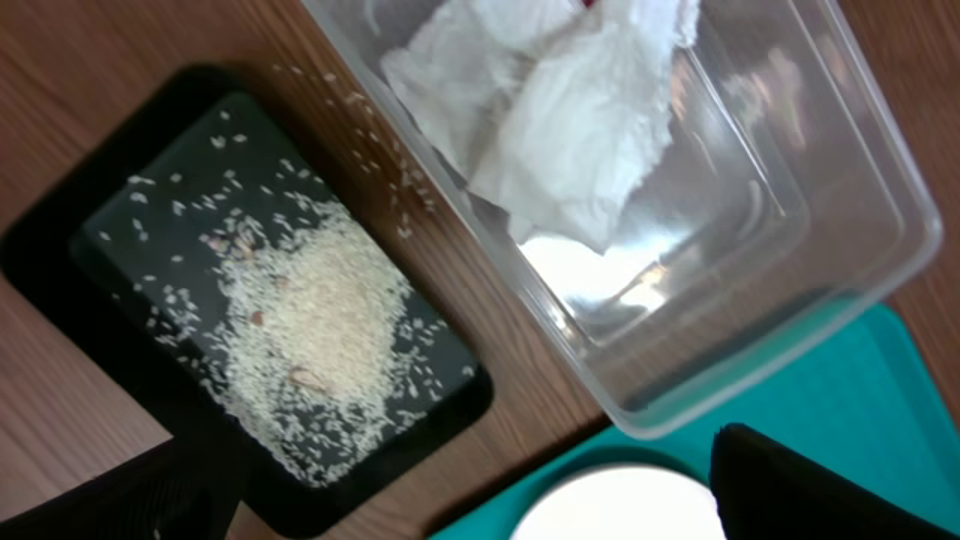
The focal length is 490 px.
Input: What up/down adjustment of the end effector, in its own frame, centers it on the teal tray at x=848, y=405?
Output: down: 18.3 cm
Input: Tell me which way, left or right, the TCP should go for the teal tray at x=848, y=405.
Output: right
